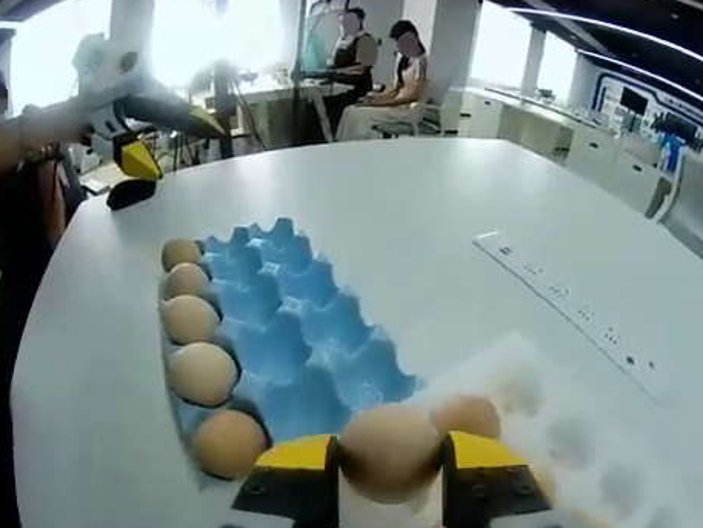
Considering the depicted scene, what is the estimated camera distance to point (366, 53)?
2.213m

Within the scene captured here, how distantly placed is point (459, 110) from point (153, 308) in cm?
388.2

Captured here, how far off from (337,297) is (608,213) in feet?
2.086

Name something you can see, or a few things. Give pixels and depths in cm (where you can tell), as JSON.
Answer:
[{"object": "clear plastic egg tray", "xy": [589, 445]}, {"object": "power strip", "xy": [574, 317], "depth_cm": 27.5}, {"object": "blue egg tray", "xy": [297, 344], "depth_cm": 21.1}, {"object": "brown egg", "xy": [388, 451], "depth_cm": 9.2}]

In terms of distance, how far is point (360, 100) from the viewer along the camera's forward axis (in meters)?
2.118

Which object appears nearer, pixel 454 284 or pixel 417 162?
pixel 454 284

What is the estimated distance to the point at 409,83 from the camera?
1.941 m

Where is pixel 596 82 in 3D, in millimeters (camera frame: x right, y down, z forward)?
(5344, -4330, 4920)

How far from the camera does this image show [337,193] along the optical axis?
47.8 centimetres

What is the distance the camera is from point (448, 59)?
357.9 cm

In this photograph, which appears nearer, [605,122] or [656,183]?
[656,183]

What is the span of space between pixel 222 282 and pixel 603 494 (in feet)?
1.004

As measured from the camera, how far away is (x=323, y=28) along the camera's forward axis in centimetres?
142.8

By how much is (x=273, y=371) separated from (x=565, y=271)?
0.353 metres

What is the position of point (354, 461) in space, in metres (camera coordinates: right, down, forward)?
(-0.001, 0.067, 0.095)

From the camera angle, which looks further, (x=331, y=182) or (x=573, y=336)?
(x=331, y=182)

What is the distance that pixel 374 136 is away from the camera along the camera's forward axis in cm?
201.5

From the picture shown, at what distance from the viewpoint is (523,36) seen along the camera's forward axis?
4436 mm
